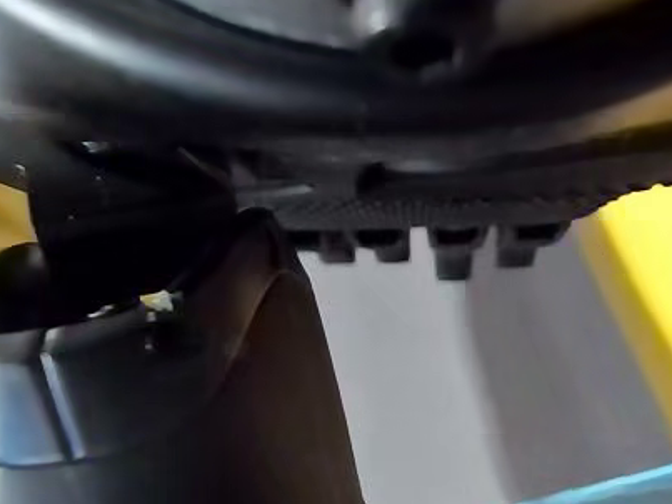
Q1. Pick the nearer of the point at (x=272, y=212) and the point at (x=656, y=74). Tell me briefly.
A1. The point at (x=656, y=74) sits closer.

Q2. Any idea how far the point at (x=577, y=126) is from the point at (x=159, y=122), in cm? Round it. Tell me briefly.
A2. Around 5 cm.

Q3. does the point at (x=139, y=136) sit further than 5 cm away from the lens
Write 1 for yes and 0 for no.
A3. 1

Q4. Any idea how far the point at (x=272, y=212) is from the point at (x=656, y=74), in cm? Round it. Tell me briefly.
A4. Somewhere around 5 cm.

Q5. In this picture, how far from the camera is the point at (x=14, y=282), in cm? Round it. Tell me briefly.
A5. I'd estimate 7 cm.

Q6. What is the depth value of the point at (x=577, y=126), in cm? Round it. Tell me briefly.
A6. Estimated at 6 cm.

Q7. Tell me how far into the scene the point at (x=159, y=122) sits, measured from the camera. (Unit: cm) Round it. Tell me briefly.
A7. That's 6 cm.

